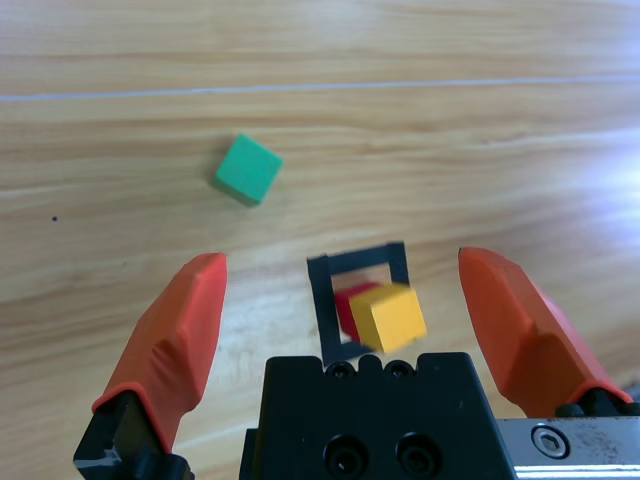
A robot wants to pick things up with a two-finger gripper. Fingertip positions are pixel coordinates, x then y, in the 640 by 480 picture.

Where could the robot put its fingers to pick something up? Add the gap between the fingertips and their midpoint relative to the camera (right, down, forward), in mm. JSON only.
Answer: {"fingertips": [[366, 358], [397, 272]], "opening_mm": 76, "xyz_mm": [52, 60, 326]}

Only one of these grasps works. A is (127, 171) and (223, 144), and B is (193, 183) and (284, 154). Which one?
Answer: B

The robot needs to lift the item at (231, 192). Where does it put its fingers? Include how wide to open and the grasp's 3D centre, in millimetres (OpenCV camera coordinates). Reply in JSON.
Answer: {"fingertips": [[210, 154], [275, 194]], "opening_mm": 61, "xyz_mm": [-62, -56, 325]}

